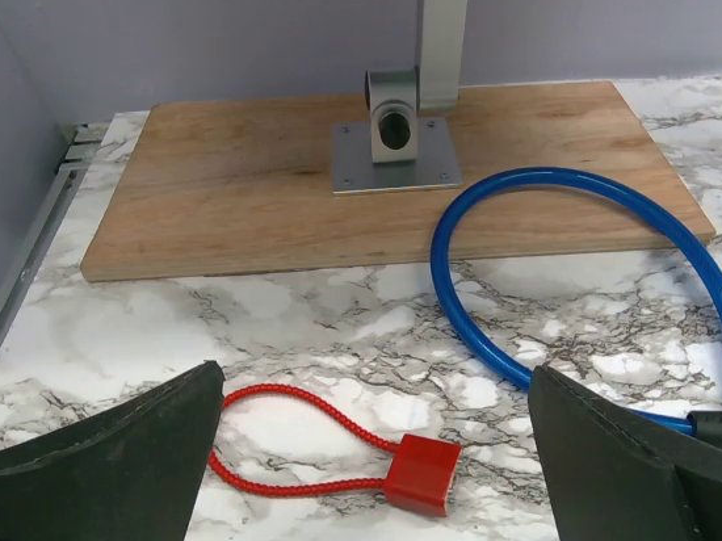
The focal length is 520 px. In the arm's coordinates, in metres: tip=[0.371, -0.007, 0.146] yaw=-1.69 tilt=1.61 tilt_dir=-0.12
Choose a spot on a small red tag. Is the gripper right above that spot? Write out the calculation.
Small red tag: pixel (416, 483)
Spot straight below the gripper: (387, 537)
Error right in the picture ~ 0.014 m
Error up in the picture ~ 0.017 m
Picture right, in the arm's axes = (cos(yaw), sin(yaw)) = (cos(-1.69), sin(-1.69)) = (-0.119, -0.993)
Picture up, in the arm's axes = (-sin(yaw), cos(yaw)) = (0.993, -0.119)
Move = error right * picture right + error up * picture up = 0.014 * (-0.119, -0.993) + 0.017 * (0.993, -0.119) = (0.015, -0.016) m
Goal = tip + move = (0.371, -0.007) + (0.015, -0.016) = (0.386, -0.023) m
Distance to move = sqrt(0.015**2 + (-0.016)**2) = 0.022 m
Lined up (within 0.02 m)? 0.022 >= 0.02, so no
